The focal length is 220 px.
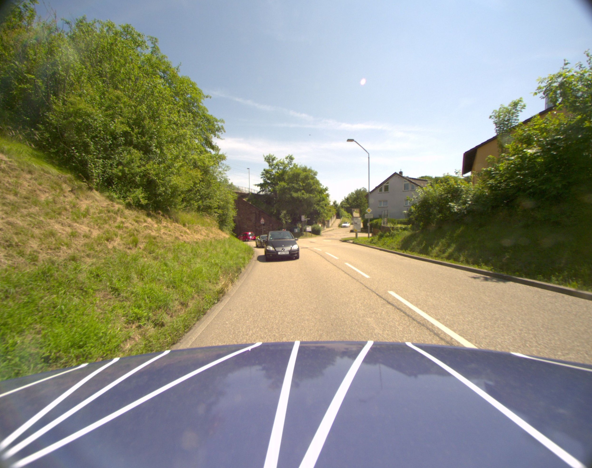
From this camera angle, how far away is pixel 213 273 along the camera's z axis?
6.26 m

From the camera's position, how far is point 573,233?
6.20m

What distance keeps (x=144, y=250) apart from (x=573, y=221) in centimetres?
1210

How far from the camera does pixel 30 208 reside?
4170 mm

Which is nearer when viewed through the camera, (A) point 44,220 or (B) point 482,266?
(A) point 44,220

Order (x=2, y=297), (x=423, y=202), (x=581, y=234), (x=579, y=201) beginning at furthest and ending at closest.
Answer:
(x=423, y=202) → (x=579, y=201) → (x=581, y=234) → (x=2, y=297)

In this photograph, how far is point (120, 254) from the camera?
15.2ft

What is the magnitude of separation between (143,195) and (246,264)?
4.75 meters

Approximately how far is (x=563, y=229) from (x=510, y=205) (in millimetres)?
2509

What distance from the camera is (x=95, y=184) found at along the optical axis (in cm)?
602

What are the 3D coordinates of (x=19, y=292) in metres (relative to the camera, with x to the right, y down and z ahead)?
(-3.25, 0.69, 2.58)

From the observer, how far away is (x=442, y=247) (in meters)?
10.4

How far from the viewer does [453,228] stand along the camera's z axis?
36.0ft

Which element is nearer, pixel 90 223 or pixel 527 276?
pixel 90 223

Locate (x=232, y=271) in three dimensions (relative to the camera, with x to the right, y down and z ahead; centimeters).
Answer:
(-223, 133, 765)

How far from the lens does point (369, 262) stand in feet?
31.9

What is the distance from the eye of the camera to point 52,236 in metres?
3.88

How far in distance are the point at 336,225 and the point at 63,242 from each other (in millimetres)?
64640

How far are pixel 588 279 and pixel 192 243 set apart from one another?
11.2 metres

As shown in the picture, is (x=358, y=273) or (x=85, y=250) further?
(x=358, y=273)

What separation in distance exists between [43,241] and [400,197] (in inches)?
1761

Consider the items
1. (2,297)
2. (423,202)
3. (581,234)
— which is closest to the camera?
(2,297)

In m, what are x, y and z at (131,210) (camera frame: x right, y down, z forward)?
(-5.26, -0.75, 6.98)
